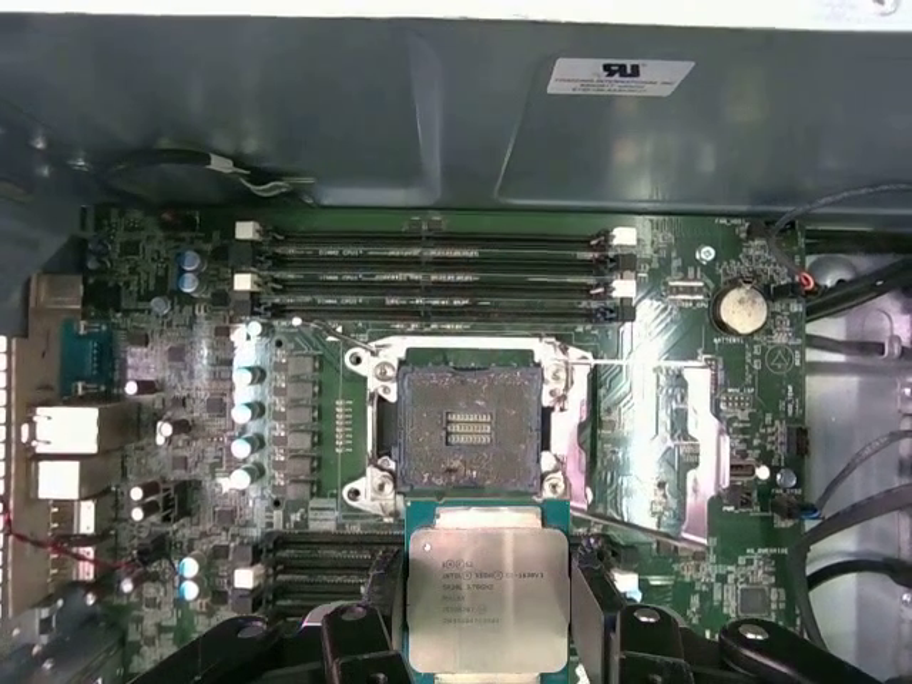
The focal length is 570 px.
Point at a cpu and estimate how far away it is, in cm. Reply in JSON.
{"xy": [488, 590], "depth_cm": 15.0}
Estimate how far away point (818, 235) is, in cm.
25.5
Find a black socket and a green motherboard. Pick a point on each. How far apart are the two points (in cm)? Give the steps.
Black socket: at (469, 429), depth ≈ 23.4 cm
Green motherboard: at (158, 301), depth ≈ 23.4 cm
Gap across the image ≈ 14.0 cm
Depth gap = 23.4 − 23.4 = 0.0 cm
Distance = √(gap across the image² + depth gap²) = √(14.0² + 0.0²) = 14.0 cm
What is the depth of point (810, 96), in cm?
13.3
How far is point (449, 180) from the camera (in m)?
0.21
